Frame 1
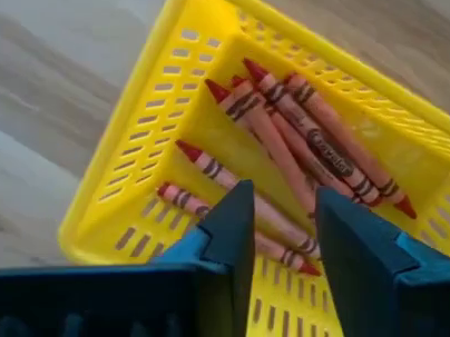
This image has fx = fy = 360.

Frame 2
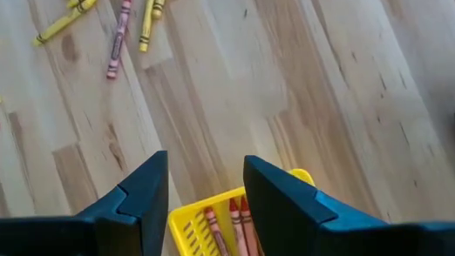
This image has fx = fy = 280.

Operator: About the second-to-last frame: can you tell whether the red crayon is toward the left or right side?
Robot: right
